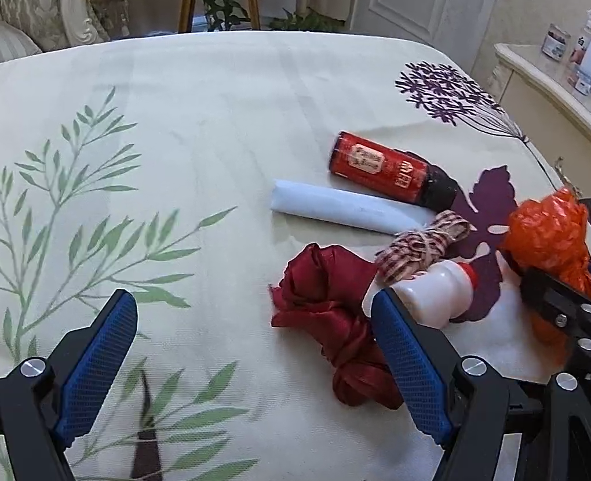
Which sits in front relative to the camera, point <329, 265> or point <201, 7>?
Point <329, 265>.
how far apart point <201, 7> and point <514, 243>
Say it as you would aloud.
Fifty-six inches.
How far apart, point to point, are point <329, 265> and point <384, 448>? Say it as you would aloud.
Three inches.
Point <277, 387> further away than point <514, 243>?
No.
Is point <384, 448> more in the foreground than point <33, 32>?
Yes.
